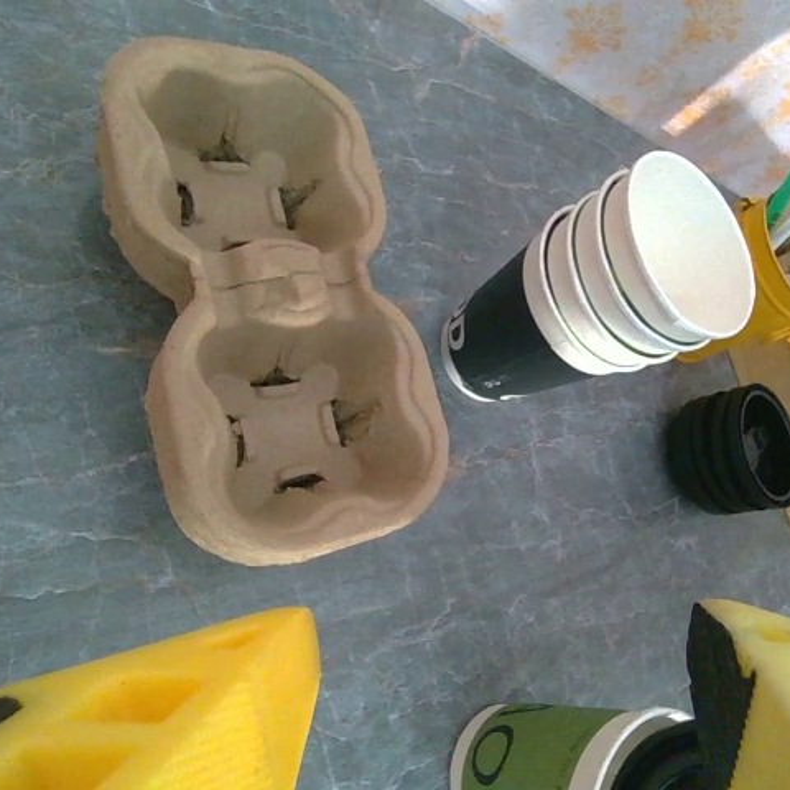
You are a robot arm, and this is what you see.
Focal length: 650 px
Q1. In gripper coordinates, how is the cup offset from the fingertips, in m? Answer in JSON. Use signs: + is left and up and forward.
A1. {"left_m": -0.021, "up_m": -0.175, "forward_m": 0.104}

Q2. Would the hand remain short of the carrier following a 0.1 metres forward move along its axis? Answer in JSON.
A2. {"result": true}

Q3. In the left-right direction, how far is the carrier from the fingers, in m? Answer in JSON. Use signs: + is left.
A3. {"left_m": 0.093}

